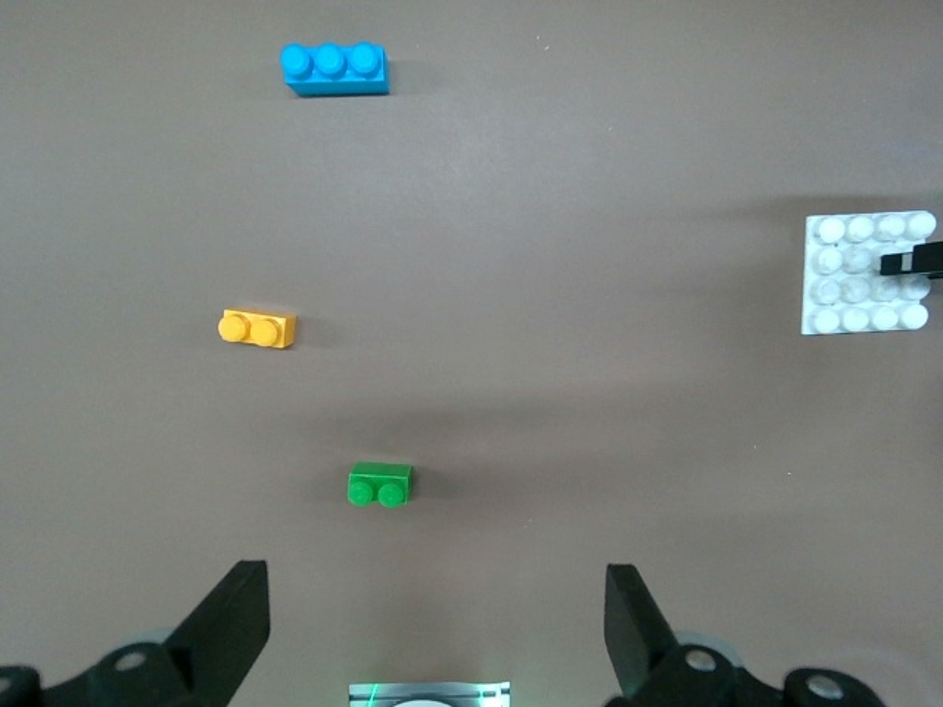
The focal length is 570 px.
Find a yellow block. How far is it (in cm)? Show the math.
Location: (270, 330)
Endpoints: (218, 325), (293, 332)
Apparent size = √((293 - 218)² + (332 - 325)²) = 75 px
Actual size ≈ 7.1 cm
Distance = focal length × actual size / apparent size = 570 × 7.1 / 75 = 54.0 cm
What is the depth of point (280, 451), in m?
0.638
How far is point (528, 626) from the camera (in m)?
0.682
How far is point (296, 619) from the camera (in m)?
0.675
